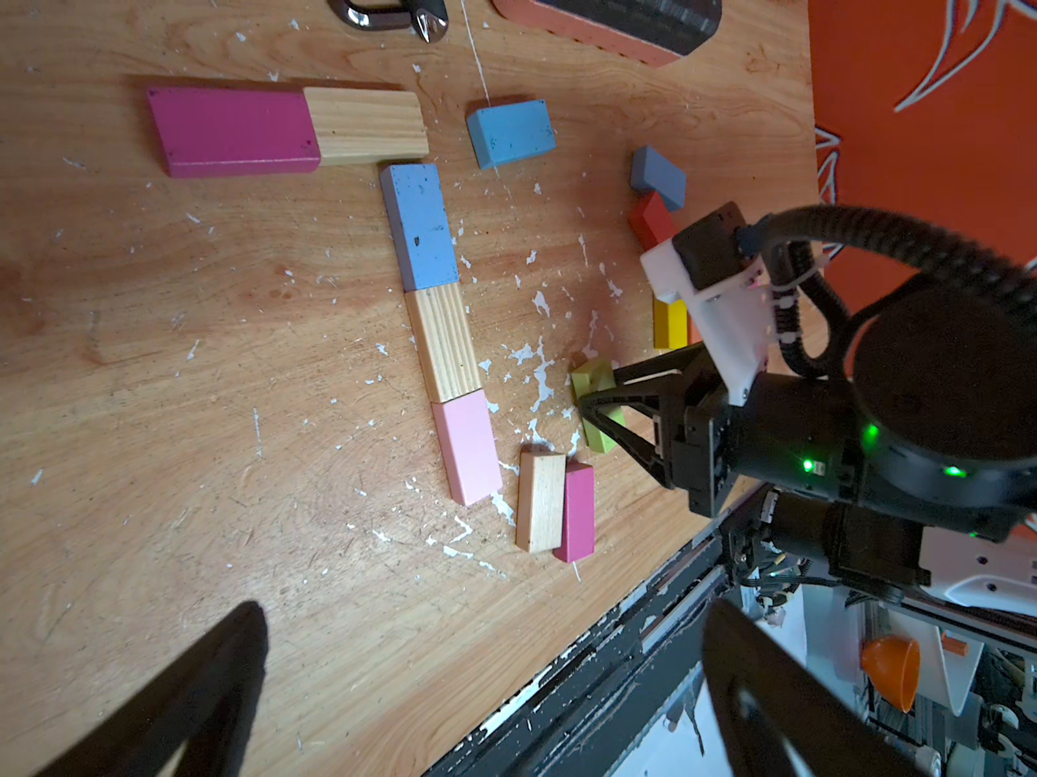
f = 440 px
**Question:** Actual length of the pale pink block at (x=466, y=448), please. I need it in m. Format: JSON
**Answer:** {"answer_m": 0.060}

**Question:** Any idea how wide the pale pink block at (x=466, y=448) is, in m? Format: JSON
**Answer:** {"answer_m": 0.032}

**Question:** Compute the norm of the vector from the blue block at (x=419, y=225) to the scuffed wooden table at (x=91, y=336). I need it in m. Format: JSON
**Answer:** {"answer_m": 0.147}

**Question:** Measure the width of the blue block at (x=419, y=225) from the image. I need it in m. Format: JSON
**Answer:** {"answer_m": 0.032}

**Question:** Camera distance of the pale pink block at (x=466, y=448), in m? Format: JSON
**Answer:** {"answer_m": 0.253}

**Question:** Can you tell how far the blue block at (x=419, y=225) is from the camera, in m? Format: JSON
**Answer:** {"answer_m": 0.233}

